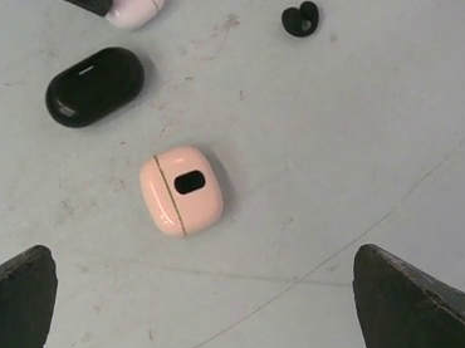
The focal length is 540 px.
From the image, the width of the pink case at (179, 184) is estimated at 4.3 cm.
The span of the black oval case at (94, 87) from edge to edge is 3.8 cm.
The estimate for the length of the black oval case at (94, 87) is 6.5 cm.
